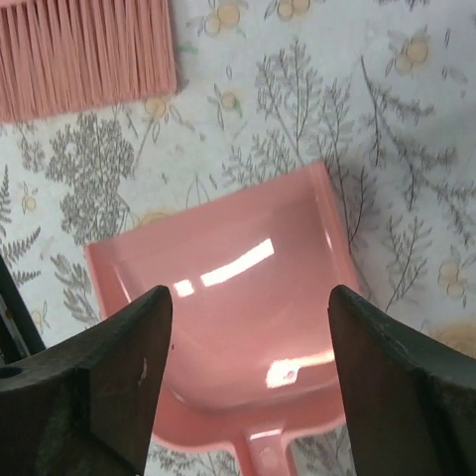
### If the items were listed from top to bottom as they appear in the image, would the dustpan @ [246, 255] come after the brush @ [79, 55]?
Yes.

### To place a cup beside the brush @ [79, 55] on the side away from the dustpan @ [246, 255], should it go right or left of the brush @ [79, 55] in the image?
Left.

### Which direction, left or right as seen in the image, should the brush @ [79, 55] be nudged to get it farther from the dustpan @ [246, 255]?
Left.

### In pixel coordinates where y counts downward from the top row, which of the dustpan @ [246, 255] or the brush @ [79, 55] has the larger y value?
The dustpan.

